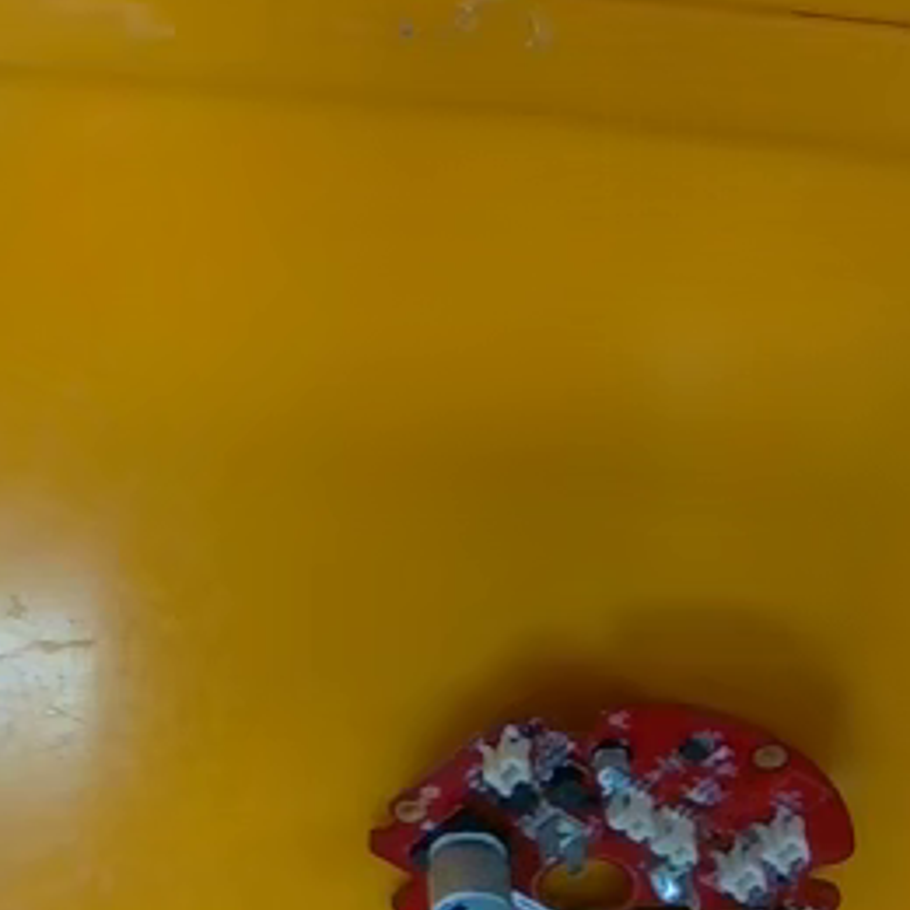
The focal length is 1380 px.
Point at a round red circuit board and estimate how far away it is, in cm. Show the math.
Pixel: (722, 817)
Endpoints: (404, 872), (848, 815)
Size in the image = √((848 − 404)² + (872 − 815)²) = 448 px
Real size ≈ 8.7 cm
Depth = focal length × real size / size in the image = 1380 × 8.7 / 448 = 26.8 cm
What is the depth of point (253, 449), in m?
0.246
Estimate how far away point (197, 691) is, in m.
0.267
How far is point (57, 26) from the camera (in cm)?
15.3
